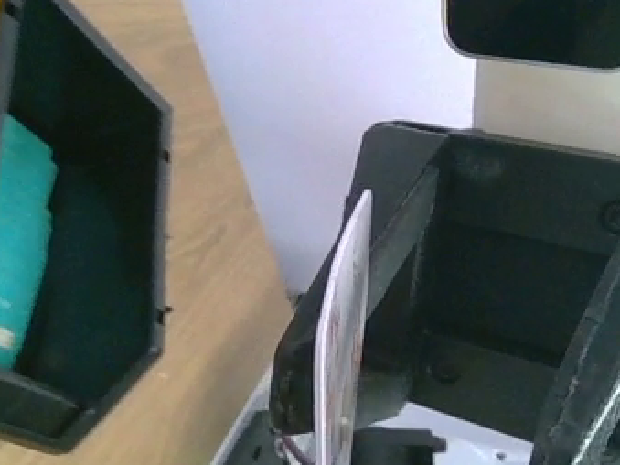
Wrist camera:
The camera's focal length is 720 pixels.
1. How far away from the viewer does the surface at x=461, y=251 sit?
6.7 inches
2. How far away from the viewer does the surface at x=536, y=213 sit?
6.2 inches
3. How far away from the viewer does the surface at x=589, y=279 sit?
6.2 inches
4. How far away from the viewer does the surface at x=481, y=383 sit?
6.7 inches
